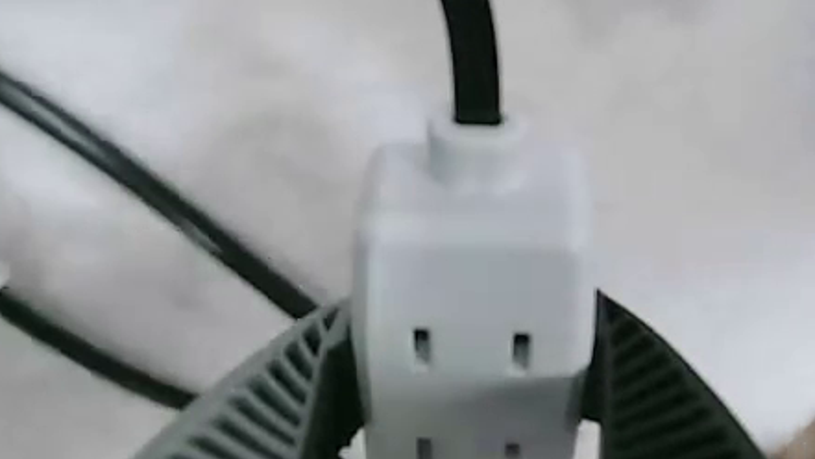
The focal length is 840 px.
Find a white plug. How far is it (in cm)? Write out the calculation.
Location: (472, 298)
Opposite edges: (354, 299), (594, 306)
Apparent size = √((594 − 354)² + (306 − 299)²) = 240 px
Physical size ≈ 3.0 cm
Depth = focal length × physical size / apparent size = 840 × 3.0 / 240 = 10.5 cm
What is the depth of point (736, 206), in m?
0.17
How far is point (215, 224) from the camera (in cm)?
15.3
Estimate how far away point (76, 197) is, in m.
0.14
